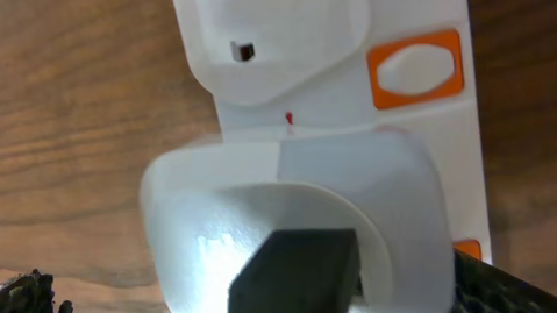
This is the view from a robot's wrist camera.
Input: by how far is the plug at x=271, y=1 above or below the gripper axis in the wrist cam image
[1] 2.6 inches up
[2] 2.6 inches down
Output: 1
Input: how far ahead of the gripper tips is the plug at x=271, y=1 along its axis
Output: 1.1 inches
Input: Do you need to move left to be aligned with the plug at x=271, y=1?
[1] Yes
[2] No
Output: 2
